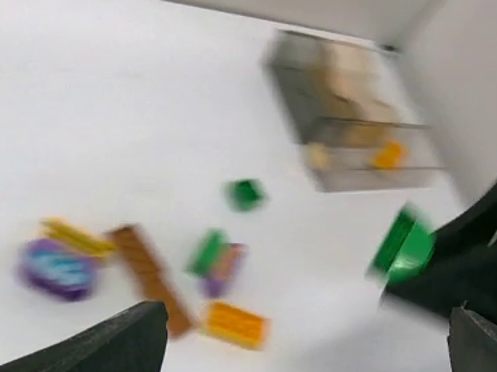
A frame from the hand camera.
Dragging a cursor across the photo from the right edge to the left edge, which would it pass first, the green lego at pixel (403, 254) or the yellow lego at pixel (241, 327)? the green lego
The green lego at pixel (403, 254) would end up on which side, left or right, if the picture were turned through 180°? left
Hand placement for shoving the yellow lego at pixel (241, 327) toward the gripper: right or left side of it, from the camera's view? left
